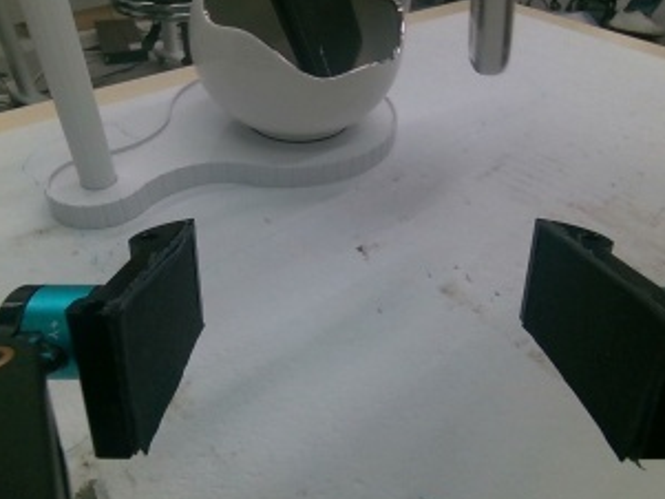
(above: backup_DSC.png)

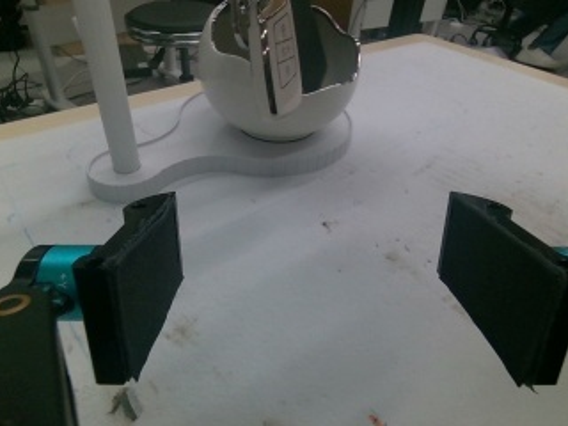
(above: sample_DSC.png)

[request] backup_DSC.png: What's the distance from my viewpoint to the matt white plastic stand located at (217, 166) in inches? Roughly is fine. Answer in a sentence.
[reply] It's 12 in away.
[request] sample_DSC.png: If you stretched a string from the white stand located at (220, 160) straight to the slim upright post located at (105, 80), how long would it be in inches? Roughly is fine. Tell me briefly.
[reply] approx 4 in
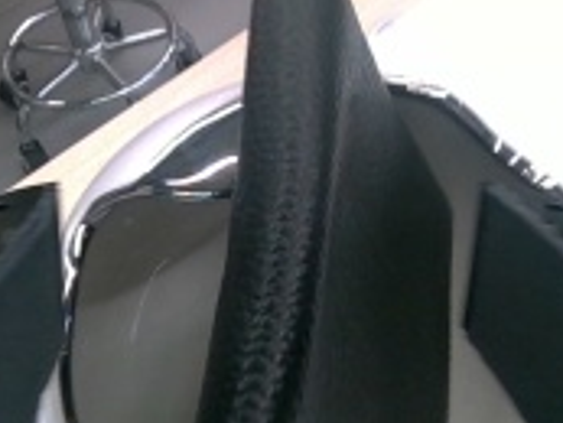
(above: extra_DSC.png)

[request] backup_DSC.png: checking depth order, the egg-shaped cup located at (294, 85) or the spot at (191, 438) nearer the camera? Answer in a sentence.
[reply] The nearer one is the spot at (191, 438).
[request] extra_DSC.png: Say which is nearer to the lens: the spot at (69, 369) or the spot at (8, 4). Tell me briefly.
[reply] Closer: the spot at (69, 369)
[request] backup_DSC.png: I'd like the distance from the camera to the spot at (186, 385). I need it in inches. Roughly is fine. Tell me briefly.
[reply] Estimated at 8 in.
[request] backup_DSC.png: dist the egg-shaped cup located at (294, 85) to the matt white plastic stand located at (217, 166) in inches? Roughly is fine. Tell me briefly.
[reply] Close to 3 in.
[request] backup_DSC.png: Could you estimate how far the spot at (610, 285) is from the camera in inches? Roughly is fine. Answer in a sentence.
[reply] It's roughly 3 in from the lens.
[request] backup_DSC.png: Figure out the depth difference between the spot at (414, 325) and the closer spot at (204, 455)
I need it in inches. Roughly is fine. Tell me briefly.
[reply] Something like 2 in.
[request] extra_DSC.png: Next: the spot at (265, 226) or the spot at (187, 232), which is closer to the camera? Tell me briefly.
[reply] The spot at (265, 226), it seems.
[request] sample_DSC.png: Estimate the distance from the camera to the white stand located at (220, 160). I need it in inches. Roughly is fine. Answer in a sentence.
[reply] The white stand located at (220, 160) sits about 12 in away.
